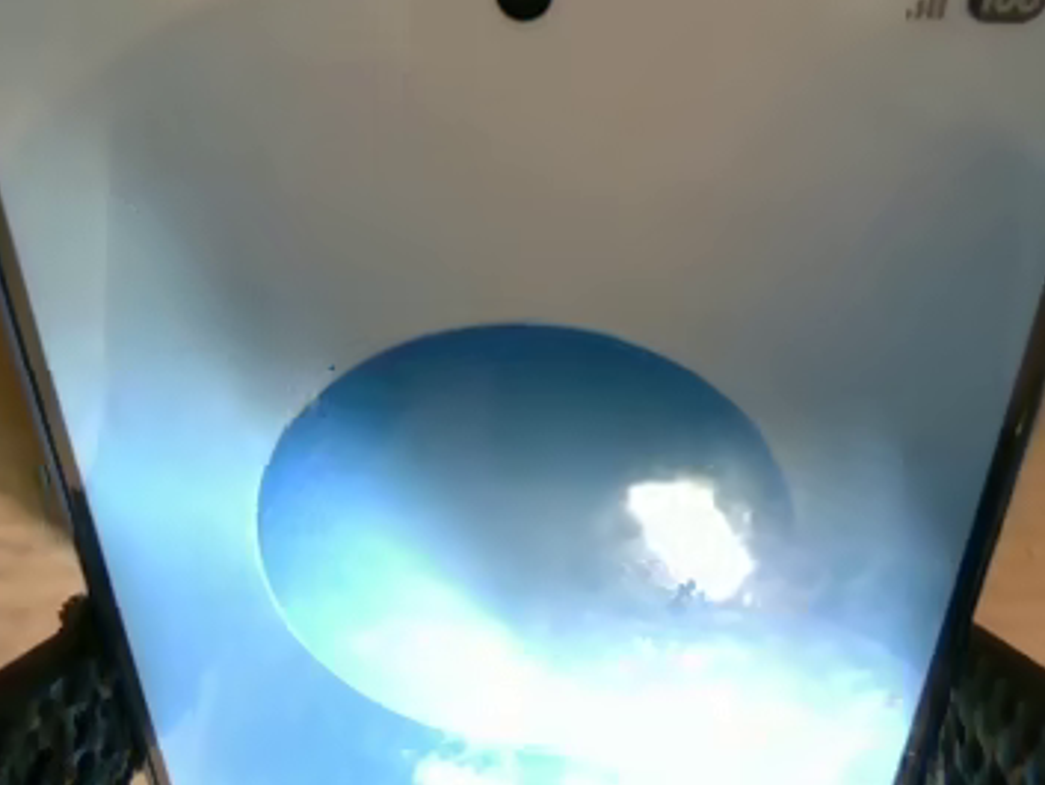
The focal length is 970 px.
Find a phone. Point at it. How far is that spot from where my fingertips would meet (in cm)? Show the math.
Where the fingertips would meet: at (520, 677), depth ≈ 9.5 cm
Phone: at (540, 211), depth ≈ 6.4 cm
Forward = object depth - fingertip depth = 6.4 - 9.5 = -3.1 cm
Right of the fingertips ≈ 0.2 cm
Down from the fingertips ≈ -4.2 cm
Distance = √(forward² + right² + down²) = √((-3.1)² + 0.2² + (-4.2)²) = 5.2 cm
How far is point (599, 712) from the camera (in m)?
0.085
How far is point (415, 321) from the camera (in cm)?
6.8
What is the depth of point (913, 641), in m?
0.082
